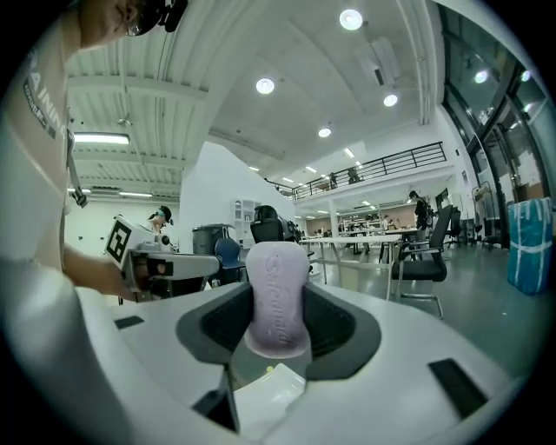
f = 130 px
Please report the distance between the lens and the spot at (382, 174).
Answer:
around 14.5 feet
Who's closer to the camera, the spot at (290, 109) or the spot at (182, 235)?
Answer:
the spot at (182, 235)
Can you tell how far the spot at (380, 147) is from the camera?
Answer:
around 14.6 feet
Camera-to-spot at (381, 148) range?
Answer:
around 14.4 feet
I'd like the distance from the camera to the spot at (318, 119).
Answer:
around 15.5 feet
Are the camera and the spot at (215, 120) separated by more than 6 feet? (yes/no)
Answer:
yes
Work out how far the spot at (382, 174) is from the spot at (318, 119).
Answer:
around 11.8 feet
